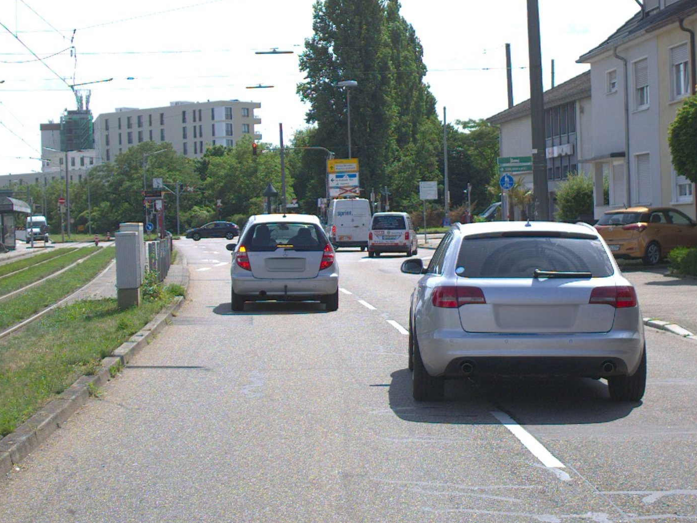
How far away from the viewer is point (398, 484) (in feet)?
32.3

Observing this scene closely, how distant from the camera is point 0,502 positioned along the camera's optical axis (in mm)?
9148

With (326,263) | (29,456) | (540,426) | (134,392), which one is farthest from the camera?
(326,263)

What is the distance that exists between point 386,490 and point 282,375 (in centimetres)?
678

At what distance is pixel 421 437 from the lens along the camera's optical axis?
40.8 feet

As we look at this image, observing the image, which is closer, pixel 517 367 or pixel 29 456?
pixel 29 456

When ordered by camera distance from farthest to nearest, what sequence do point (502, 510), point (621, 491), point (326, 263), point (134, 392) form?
point (326, 263), point (134, 392), point (621, 491), point (502, 510)

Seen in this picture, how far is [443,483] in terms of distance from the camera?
9947 mm

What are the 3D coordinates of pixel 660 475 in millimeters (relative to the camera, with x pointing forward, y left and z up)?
(10320, -1865, -1272)

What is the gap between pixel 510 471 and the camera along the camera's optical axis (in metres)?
10.5

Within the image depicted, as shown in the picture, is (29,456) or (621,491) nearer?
(621,491)

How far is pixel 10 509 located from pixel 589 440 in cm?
451

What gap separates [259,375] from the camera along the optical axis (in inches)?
643

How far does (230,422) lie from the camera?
12697 mm

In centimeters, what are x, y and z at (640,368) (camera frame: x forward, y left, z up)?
(1261, -214, -78)

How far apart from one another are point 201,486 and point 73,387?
14.7ft

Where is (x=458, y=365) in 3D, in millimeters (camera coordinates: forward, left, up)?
(12812, -822, -771)

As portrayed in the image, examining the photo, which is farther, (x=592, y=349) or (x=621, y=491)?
(x=592, y=349)

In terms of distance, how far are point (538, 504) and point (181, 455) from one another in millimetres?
2654

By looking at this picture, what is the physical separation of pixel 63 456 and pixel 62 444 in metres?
0.69

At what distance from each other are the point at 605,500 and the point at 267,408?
4.75 metres

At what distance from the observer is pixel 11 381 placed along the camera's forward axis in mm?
15769

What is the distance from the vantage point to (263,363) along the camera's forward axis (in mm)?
17491
